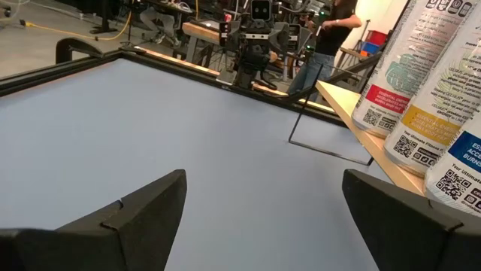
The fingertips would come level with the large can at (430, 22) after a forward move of 15.0 centimeters.
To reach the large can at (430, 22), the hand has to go right.
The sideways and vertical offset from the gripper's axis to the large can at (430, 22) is 16.2 centimeters right and 8.0 centimeters up.
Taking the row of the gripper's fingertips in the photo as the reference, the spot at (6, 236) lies below it.
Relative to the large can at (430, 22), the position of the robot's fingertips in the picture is lower.
